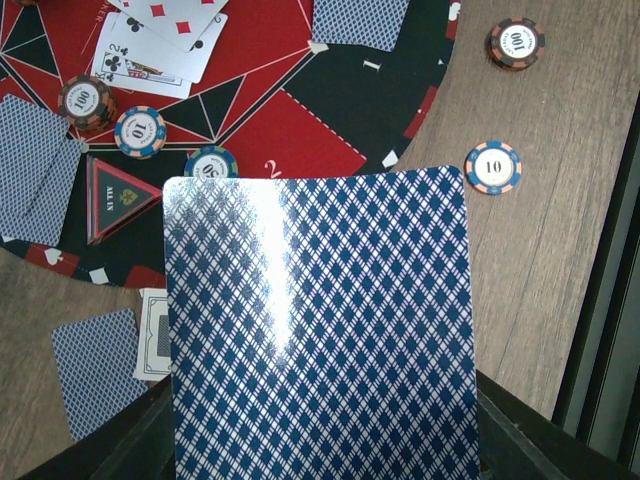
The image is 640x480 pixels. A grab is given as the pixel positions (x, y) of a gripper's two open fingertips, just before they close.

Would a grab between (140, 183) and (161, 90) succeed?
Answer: Yes

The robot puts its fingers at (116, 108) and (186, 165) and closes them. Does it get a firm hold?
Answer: No

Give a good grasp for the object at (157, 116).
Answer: [[121, 167], [168, 102]]

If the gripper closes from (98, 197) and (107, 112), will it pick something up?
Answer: No

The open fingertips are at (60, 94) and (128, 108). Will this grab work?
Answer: Yes

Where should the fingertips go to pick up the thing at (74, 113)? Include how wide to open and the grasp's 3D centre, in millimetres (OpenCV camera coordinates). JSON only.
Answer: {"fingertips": [[71, 139], [116, 75]], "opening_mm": 62, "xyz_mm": [-182, -108, 307]}

